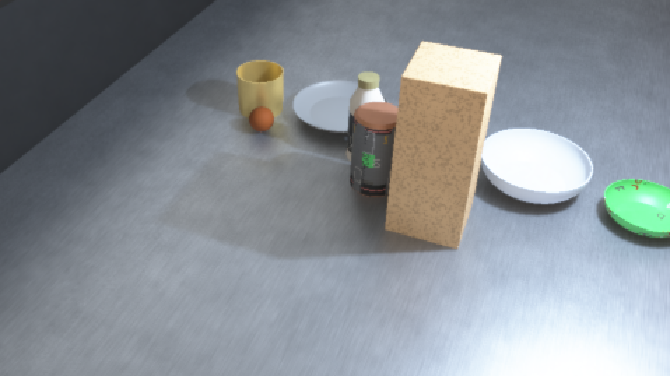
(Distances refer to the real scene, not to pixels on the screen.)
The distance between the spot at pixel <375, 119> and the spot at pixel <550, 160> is 299mm.
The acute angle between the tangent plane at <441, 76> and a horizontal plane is 1°.
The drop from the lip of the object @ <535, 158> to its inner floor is 40mm.
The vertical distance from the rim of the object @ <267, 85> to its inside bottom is 68mm.
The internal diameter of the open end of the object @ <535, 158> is 146mm.
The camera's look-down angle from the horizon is 39°.
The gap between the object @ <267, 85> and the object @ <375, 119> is 190mm.
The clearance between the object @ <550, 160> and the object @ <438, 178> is 31mm.
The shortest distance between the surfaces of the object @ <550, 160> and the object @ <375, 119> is 117mm.
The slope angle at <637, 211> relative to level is 0°.
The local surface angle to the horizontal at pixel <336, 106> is 0°.
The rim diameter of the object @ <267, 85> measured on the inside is 72mm.
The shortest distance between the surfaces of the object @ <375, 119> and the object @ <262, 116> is 161mm.
